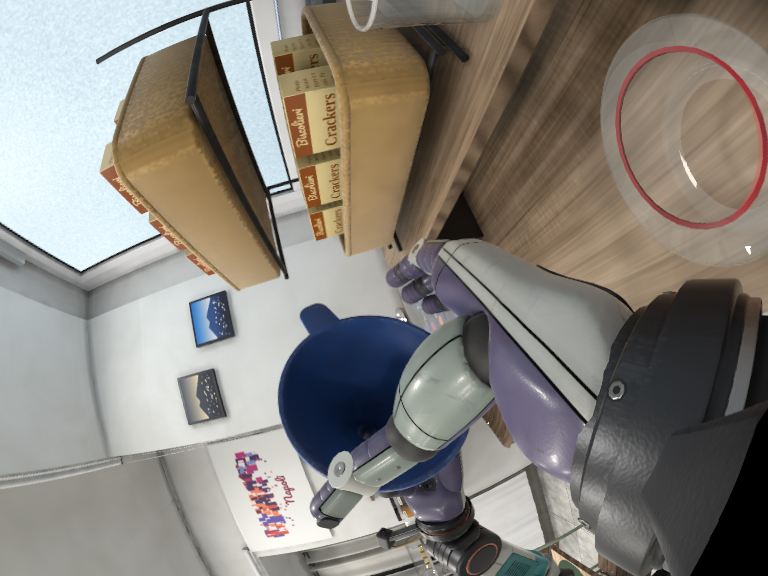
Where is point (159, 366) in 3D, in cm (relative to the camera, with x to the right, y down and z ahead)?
(-110.7, 38.7, 122.7)

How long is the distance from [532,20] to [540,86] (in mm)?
220

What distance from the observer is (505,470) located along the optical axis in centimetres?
210.7

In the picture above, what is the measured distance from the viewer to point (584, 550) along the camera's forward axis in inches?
60.81

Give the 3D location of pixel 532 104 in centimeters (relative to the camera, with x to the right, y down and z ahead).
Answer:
(19.4, -24.0, 32.6)

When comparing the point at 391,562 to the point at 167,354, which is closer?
the point at 167,354

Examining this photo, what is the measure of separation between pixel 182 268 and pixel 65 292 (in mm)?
810

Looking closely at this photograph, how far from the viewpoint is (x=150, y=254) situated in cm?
136.2

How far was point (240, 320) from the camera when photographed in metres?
1.34

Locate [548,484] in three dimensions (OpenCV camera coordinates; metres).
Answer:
(1.423, 1.699, 2.060)

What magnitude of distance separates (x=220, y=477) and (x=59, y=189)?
7.220 feet

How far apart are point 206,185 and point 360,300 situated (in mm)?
1201

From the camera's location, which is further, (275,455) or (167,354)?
(275,455)

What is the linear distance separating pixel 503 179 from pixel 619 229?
22.3 centimetres

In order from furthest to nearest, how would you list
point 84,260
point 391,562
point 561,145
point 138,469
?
point 391,562, point 138,469, point 84,260, point 561,145

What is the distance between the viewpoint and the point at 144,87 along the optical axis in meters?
0.18

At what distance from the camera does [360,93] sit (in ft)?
0.68

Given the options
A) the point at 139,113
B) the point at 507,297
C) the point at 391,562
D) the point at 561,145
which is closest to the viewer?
the point at 507,297

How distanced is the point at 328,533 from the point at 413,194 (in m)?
2.49

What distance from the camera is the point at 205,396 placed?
119.9 cm

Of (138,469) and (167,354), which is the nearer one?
(167,354)

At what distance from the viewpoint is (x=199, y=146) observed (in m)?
0.19

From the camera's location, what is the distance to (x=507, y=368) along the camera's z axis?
6.5 centimetres
